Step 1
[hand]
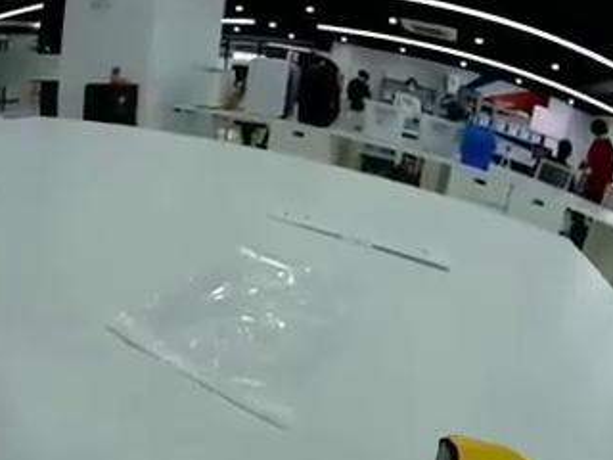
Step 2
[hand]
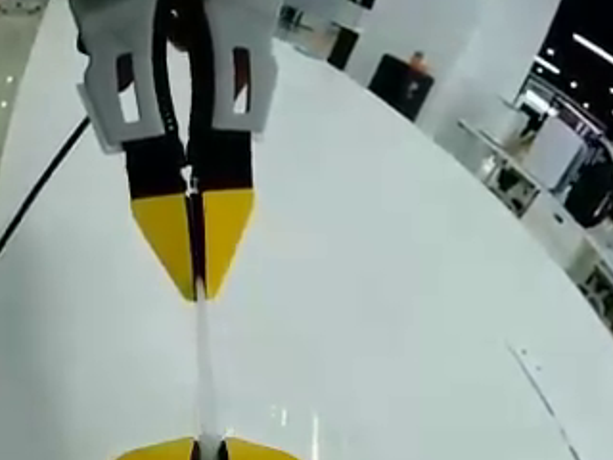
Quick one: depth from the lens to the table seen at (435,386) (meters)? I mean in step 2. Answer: Close to 0.364 m.
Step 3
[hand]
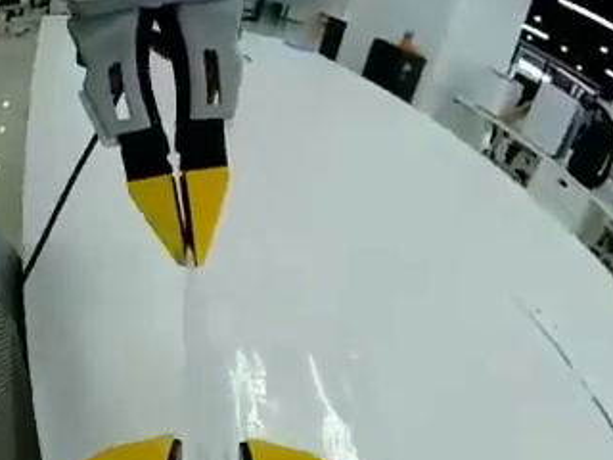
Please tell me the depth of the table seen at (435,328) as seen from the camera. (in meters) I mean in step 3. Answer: The depth is 0.402 m.
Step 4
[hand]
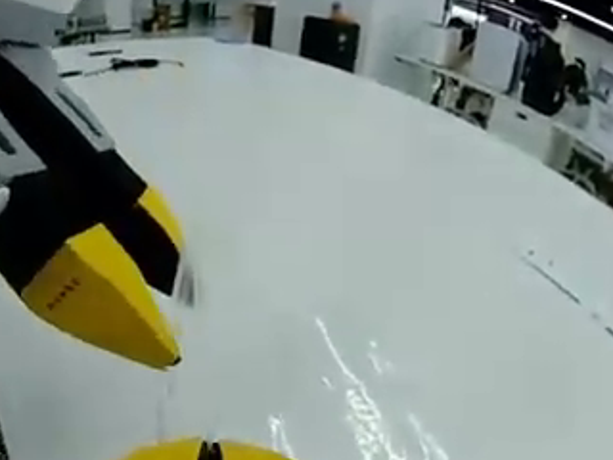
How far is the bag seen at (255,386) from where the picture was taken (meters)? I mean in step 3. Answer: Estimated at 0.272 m.
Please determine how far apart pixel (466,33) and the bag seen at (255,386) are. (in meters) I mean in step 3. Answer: Close to 2.679 m.
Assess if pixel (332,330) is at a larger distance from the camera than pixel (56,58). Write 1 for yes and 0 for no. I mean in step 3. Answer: 0
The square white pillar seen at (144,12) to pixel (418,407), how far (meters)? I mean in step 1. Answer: ~2.768 m
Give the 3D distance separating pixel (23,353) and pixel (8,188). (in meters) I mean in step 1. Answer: I get 0.471 m.
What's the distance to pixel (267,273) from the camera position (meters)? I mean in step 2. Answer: It's about 0.379 m away.
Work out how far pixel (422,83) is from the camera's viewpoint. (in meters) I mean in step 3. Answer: The depth is 2.432 m.
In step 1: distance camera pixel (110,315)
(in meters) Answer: Approximately 0.314 m.
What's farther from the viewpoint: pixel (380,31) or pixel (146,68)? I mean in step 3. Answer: Pixel (380,31) is the more distant one.
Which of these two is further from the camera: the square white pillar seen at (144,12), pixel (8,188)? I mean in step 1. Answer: The square white pillar seen at (144,12) is deeper.
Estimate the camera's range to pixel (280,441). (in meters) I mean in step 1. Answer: Roughly 0.234 m.
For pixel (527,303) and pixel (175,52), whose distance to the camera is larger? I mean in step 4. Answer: Pixel (175,52).
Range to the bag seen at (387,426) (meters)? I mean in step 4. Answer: I'd say 0.255 m.
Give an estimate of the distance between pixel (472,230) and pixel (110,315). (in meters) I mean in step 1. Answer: Best guess: 0.747 m.
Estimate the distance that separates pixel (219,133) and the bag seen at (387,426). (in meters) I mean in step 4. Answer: Close to 0.524 m.
